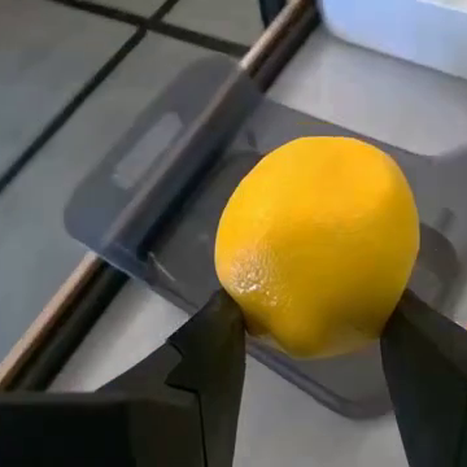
What's the minimum gripper opening that fits around the lemon at (315, 253)? [cm] Number only.
4.4
From this vantage point, how far off is the lemon at (315, 253)? [cm] Number only.
8.5
